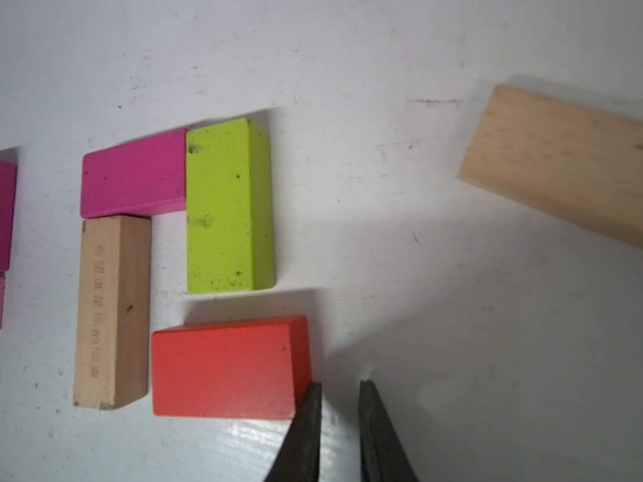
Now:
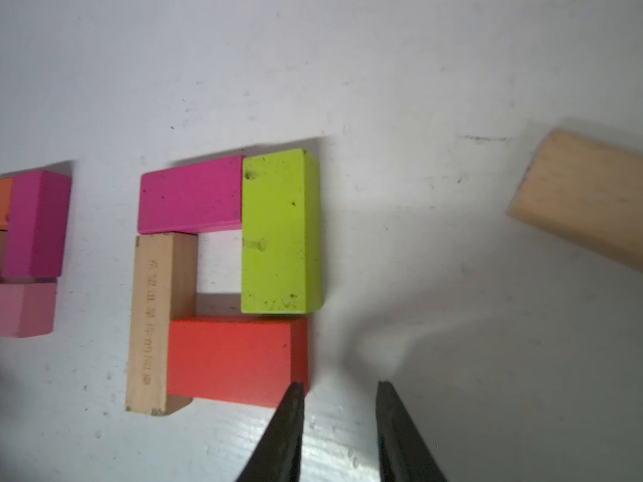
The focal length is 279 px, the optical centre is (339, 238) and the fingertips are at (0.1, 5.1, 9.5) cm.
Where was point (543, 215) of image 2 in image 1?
[490, 174]
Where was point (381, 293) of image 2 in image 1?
[334, 268]
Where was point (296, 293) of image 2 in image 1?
[242, 270]
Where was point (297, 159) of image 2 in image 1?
[241, 129]
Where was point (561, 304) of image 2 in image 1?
[513, 269]
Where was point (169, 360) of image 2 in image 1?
[118, 351]
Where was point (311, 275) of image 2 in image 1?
[258, 251]
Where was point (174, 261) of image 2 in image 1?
[122, 245]
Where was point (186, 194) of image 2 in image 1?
[129, 173]
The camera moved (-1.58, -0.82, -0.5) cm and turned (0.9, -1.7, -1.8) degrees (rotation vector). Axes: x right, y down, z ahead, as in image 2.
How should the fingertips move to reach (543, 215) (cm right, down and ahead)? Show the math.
In image 1: (490, 174)
Lens distortion: small
Without the rotation = (490, 174) rotated by (-0.9, 1.7, 1.8) degrees = (502, 183)
Parallax in x = 502 − 543 = -41 px
Pixels from centre = 502 − 339 = 163 px
Depth = (focal length × move right − pixels from centre × move ahead) / parallax = (279 × (-1.58) − 163 × (-0.5)) / (-41) = (-440.82 − (-81.5)) / (-41) = -359.32 / (-41) = 8.8 cm
Right of the camera = (x − centre x) × depth / focal length = (543 − 339) × 8.8 / 279 = 6.4 cm
Down from the camera = (y − centre y) × depth / focal length = (215 − 238) × 8.8 / 279 = -0.7 cm
Offset = (right, down, depth) − fingertips = (6.4, -0.7, 8.8) − (0.1, 5.1, 9.5) = (6.3, -5.8, -0.7) cm
Between the fingers? no
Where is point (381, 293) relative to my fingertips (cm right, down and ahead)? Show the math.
In image 1: (334, 268)
Lens distortion: small
Without the rotation = (334, 268) rotated by (-0.9, 1.7, 1.8) degrees = (341, 272)
Parallax in x = 341 − 381 = -40 px
Pixels from centre = 341 − 339 = 2 px
Depth = (focal length × move right − pixels from centre × move ahead) / parallax = (279 × (-1.58) − 2 × (-0.5)) / (-40) = (-440.82 − (-1)) / (-40) = -439.82 / (-40) = 11.0 cm
Right of the camera ≈ 1.7 cm
Down from the camera ≈ 2.0 cm
Offset = (right, down, depth) − fingertips = (1.7, 2.0, 11.0) − (0.1, 5.1, 9.5) = (1.6, -3.1, 1.5) cm
Between the fingers? no
